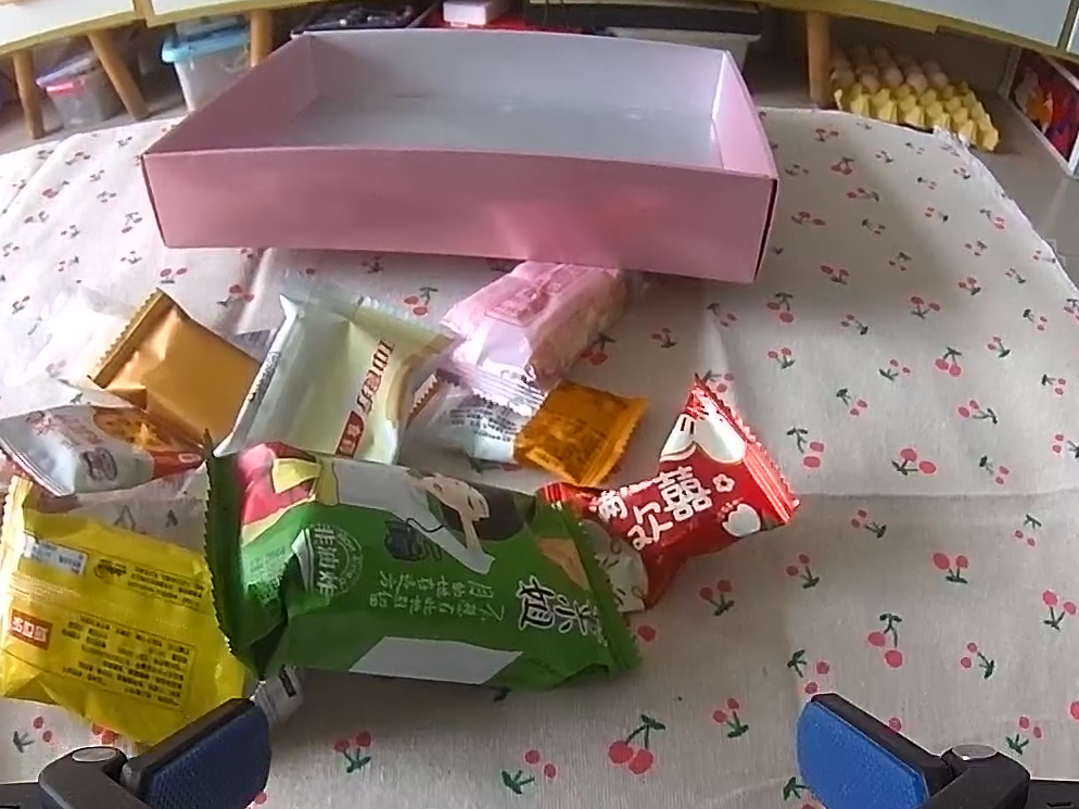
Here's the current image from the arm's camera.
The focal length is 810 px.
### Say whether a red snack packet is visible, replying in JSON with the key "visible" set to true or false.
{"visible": true}

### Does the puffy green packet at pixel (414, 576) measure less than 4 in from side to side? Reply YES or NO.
YES.

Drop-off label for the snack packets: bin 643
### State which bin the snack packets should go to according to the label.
The snack packets should go to bin 643.

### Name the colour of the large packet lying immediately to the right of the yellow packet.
The green packet

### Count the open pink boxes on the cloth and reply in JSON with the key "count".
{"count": 1}

